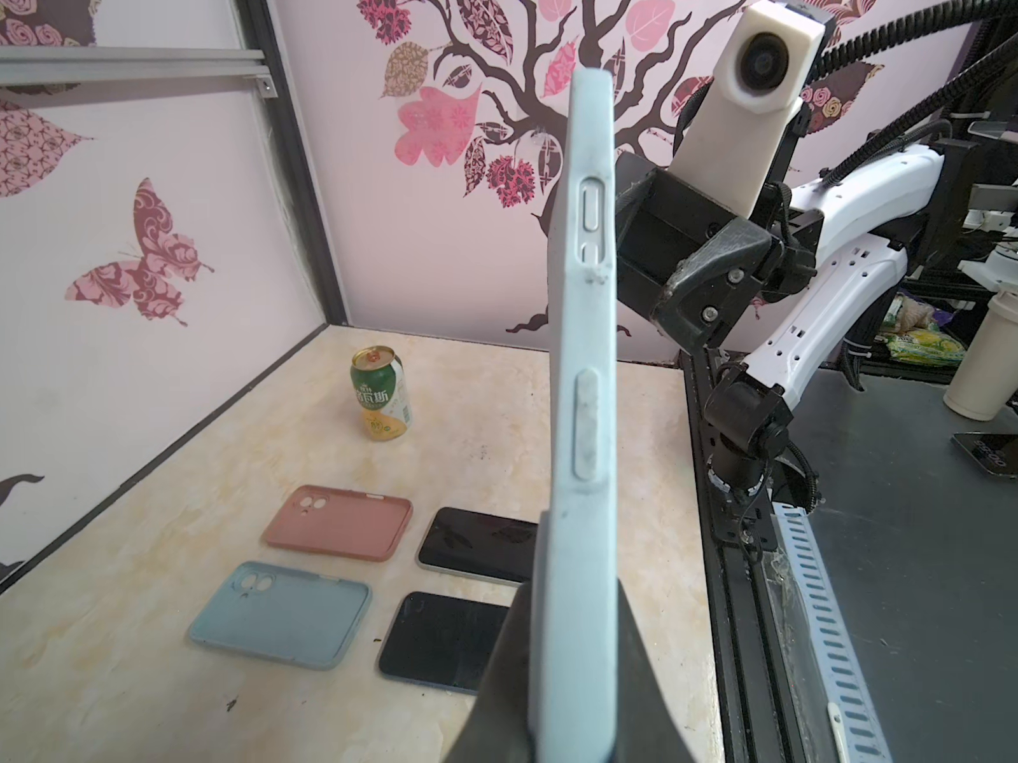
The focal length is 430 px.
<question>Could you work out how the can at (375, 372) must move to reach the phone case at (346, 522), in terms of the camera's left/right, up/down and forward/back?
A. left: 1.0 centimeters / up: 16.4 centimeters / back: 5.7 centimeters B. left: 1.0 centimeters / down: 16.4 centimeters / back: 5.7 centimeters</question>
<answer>B</answer>
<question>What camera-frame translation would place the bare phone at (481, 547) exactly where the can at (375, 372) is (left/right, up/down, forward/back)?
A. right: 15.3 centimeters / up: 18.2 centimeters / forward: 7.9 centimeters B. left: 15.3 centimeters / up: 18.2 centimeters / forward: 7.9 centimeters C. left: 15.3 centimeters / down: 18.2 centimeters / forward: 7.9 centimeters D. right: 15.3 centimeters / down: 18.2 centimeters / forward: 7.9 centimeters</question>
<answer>B</answer>
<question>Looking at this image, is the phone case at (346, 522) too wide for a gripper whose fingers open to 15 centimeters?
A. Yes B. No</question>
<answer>B</answer>
